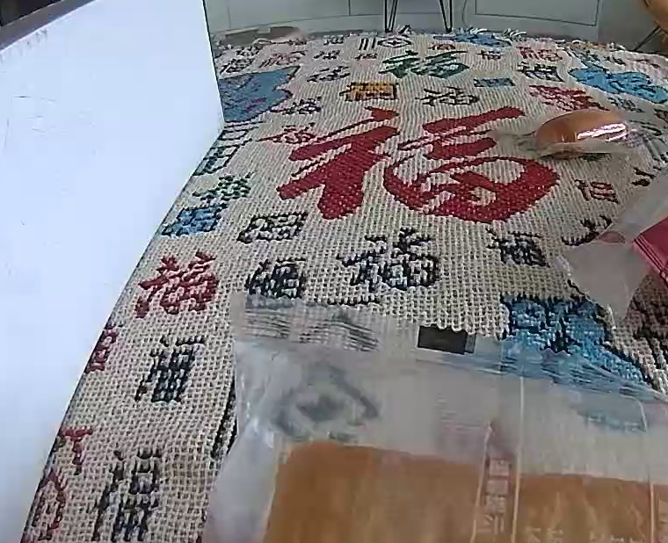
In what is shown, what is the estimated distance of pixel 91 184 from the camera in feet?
0.575

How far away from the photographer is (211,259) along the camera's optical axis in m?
0.201

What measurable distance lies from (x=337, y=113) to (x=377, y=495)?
0.851 ft

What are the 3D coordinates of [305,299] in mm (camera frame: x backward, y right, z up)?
(-177, -9, -9)

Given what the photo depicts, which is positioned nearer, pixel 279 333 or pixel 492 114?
pixel 279 333

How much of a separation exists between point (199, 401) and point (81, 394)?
0.044 meters

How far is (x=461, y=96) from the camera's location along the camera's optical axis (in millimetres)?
311

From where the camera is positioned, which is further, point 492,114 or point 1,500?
point 492,114

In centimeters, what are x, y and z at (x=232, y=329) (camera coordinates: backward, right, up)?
(-17.1, -3.2, -1.8)

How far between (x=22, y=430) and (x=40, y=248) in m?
0.053

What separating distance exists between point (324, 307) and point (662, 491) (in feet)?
0.387

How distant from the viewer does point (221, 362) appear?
0.528 ft

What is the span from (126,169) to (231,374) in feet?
0.321

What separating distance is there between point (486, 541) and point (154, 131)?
0.683 ft

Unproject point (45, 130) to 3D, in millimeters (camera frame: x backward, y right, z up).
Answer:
(-148, -89, 49)

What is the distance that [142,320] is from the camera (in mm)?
182

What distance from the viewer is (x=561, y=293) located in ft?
0.552

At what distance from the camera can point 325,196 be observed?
228 mm

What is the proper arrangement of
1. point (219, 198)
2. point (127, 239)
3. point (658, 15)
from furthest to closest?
point (658, 15) > point (219, 198) > point (127, 239)

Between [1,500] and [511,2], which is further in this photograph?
[511,2]

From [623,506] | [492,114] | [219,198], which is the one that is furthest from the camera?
[492,114]

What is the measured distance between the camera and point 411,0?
7.824 feet

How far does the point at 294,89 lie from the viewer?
0.351 meters
